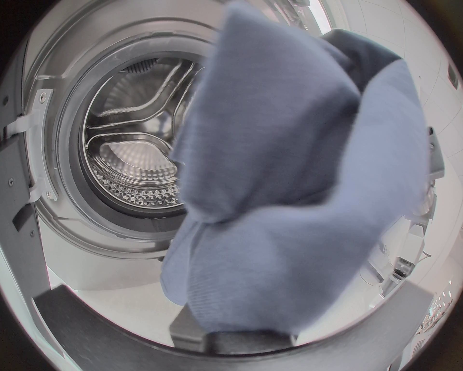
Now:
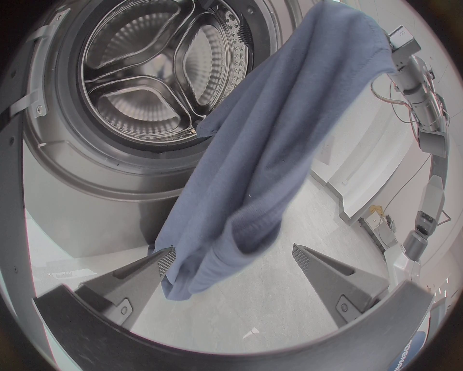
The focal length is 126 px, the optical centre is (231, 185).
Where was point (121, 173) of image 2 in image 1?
[127, 242]
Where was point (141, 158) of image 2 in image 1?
[144, 232]
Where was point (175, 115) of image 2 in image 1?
[173, 166]
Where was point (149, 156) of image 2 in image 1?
[151, 228]
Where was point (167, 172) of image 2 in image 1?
[166, 240]
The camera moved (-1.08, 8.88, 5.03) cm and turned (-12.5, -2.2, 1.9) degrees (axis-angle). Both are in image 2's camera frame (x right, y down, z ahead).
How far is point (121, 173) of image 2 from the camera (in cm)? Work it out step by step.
Match in image 1: (127, 242)
Lens distortion: too large to triangulate
Depth: about 15.7 cm
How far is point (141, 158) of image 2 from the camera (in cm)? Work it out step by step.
Match in image 1: (144, 232)
Lens distortion: too large to triangulate
Depth: about 16.8 cm
